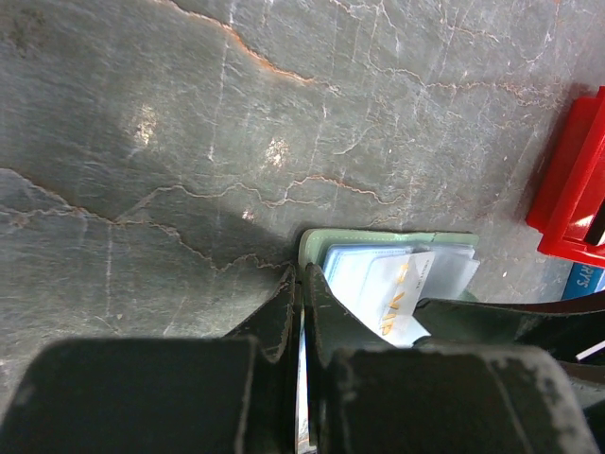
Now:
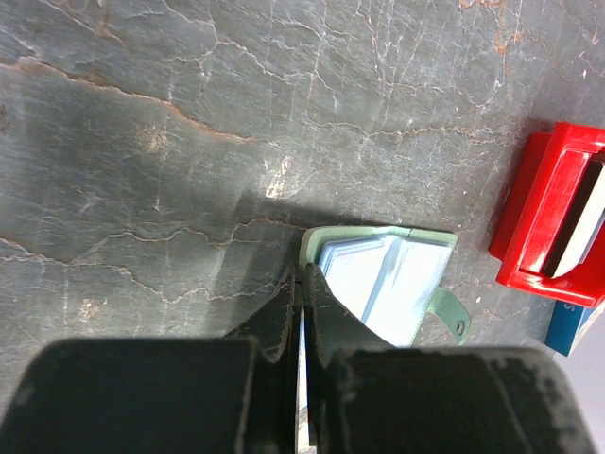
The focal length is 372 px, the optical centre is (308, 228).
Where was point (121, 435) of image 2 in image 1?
on the gripper
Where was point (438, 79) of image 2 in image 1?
[495, 27]
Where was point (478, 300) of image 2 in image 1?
[504, 274]
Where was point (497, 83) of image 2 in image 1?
[548, 37]
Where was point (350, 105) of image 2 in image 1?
[411, 49]
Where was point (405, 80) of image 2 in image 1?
[465, 25]
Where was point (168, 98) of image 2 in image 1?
[229, 22]
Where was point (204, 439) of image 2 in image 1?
on the gripper
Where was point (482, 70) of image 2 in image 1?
[536, 20]
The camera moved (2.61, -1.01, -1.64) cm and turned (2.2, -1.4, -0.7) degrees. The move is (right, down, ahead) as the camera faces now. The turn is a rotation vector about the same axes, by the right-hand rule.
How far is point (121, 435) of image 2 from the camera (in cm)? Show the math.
Same point in image 1: it moves with the camera, so can't triangulate
Estimated depth ≈ 2.9 cm
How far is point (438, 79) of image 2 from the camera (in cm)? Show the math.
Same point in image 1: (495, 27)
Lens distortion: small
With the camera's turn undone = (495, 27) rotated by (-2.2, 1.4, 0.7) degrees = (505, 45)
Parallax in x = 505 − 438 = 67 px
Pixels from centre = 505 − 308 = 197 px
Depth = (focal length × move right − pixels from centre × move ahead) / parallax = (372 × 2.61 − 197 × (-1.64)) / 67 = (970.92 − (-323.08)) / 67 = 1294 / 67 = 19.3 cm
